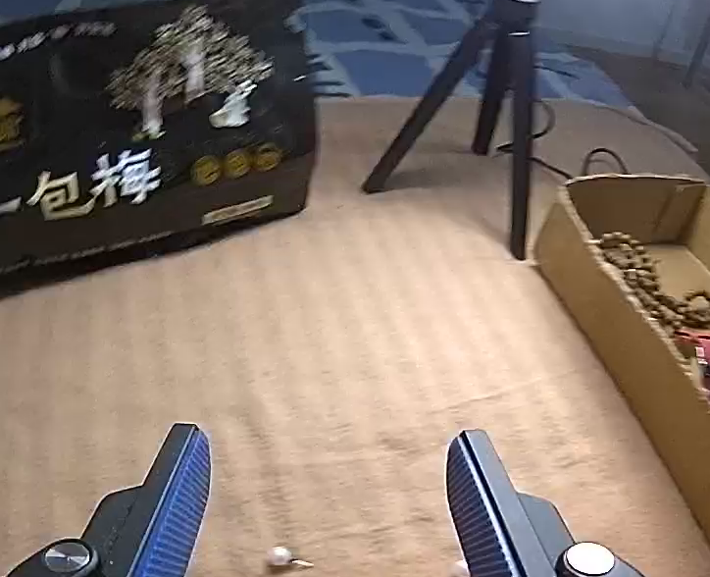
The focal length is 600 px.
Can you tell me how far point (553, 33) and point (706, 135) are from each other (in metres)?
0.63

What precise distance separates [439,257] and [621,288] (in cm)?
13.1

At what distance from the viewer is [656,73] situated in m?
1.85

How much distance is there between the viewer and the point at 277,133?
0.36 m

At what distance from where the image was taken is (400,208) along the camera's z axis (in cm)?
43.8

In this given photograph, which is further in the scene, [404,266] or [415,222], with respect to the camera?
[415,222]

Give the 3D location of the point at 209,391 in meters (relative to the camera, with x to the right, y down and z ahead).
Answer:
(-0.073, 0.052, 0.297)

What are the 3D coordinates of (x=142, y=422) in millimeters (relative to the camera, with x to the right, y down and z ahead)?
(-103, 66, 278)

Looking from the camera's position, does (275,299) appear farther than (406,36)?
No

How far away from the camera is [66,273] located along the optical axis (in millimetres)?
338

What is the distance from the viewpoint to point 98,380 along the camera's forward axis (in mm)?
289

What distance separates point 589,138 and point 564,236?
26.7 cm

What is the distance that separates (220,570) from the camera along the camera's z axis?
23.1 cm

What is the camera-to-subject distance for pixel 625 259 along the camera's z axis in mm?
408

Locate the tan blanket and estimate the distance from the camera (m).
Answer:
(26, 405), 0.270 m

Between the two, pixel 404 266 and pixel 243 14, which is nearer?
pixel 243 14

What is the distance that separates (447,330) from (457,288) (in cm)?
3.9

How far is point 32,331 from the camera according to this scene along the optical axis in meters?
0.30
